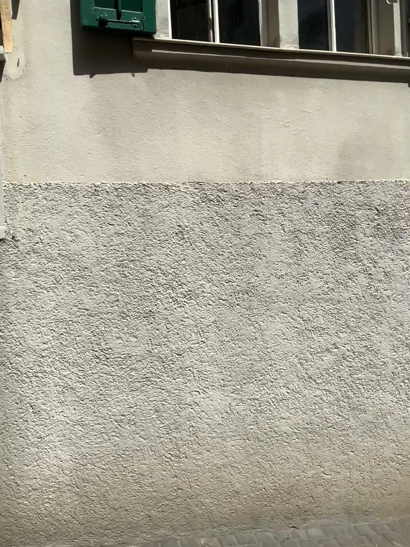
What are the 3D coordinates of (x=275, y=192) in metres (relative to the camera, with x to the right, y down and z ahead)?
(0.40, -0.46, 2.64)

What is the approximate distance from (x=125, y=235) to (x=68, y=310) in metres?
0.49

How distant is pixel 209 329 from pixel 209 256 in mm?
407

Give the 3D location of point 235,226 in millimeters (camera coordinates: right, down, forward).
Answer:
(164, -257, 2580)

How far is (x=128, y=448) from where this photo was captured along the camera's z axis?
2453 millimetres

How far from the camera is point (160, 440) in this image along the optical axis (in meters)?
2.50

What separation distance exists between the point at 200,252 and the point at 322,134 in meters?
1.02

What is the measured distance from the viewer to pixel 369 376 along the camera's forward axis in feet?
9.30

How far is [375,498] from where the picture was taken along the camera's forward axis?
287 cm

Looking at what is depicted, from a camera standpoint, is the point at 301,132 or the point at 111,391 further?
the point at 301,132

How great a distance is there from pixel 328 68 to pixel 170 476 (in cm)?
250

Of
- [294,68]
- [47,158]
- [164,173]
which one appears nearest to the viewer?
[47,158]

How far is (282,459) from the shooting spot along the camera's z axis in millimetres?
2699

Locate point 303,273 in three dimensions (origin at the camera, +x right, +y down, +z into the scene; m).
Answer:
(0.58, 0.01, 2.70)

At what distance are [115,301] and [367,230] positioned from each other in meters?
1.57

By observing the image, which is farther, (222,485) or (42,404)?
(222,485)

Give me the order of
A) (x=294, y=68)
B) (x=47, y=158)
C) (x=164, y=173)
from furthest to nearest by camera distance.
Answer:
(x=294, y=68) > (x=164, y=173) > (x=47, y=158)

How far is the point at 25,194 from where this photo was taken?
2.29 metres

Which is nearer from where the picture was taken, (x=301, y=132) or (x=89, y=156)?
(x=89, y=156)

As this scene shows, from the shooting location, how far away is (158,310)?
248 cm

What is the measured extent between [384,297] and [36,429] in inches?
84.5

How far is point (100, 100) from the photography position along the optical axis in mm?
2371

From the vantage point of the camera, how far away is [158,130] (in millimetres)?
2457
